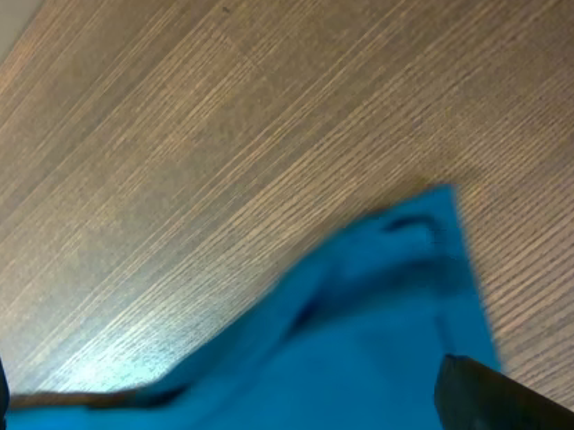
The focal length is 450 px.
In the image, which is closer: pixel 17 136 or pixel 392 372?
pixel 392 372

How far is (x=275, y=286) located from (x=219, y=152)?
0.090 m

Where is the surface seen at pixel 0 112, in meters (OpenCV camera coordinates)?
(-0.241, -0.086, 0.348)

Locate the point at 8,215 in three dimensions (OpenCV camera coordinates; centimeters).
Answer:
(-22.6, 0.0, 33.8)

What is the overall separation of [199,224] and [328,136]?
3.80 inches

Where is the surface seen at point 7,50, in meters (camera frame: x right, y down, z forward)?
(-0.233, -0.138, 0.345)

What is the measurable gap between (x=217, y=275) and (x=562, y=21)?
220 millimetres

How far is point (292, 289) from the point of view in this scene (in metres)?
0.260

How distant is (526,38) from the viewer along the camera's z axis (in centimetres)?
23.0

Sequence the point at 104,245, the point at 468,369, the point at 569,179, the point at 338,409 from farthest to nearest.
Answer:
the point at 104,245, the point at 338,409, the point at 569,179, the point at 468,369

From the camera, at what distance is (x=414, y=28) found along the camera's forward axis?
0.808ft

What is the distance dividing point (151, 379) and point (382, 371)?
14.8 cm

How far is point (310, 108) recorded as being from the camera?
26.2 cm

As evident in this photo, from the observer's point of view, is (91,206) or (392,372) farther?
(91,206)

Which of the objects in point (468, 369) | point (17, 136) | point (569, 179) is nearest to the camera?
point (468, 369)

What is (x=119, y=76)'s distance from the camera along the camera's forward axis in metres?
0.309

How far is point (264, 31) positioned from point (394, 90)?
88mm

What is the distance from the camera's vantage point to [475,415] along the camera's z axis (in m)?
0.087

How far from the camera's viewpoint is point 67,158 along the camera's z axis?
32.2 centimetres

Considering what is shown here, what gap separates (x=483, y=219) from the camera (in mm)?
231

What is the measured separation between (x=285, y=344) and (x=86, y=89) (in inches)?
9.16

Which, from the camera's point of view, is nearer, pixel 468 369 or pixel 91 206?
pixel 468 369

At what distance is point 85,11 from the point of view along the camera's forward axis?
12.71 inches
